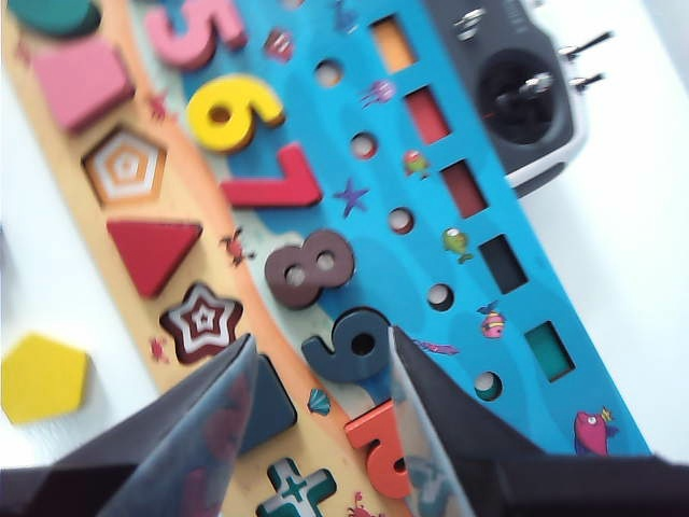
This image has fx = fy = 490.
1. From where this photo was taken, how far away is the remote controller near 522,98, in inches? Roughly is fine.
It's roughly 9 inches from the lens.
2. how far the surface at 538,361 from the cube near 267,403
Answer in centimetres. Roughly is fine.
Around 13 centimetres, point to point.
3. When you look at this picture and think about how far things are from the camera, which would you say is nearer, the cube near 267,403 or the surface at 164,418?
Closer: the surface at 164,418
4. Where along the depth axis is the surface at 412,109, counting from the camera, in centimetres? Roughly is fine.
The surface at 412,109 sits about 23 centimetres away.
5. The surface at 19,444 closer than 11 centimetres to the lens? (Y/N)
N.
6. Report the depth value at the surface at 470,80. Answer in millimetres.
233 millimetres from the camera.
